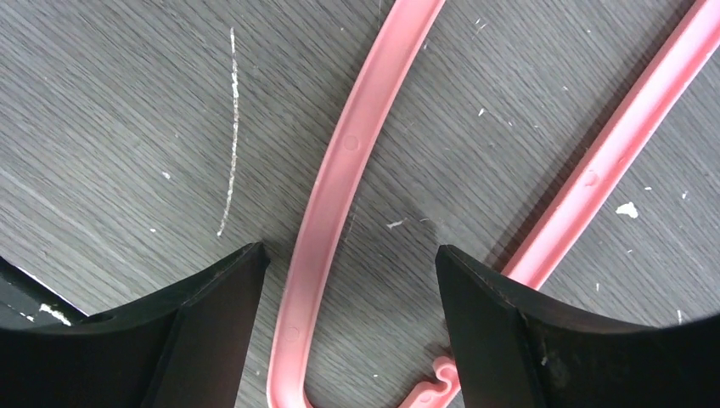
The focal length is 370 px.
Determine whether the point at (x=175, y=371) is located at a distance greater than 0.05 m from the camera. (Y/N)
Y
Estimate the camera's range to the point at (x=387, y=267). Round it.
0.16 m
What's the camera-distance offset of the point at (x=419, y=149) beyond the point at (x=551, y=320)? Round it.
0.08 m
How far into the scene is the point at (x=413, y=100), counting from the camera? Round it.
0.15 m
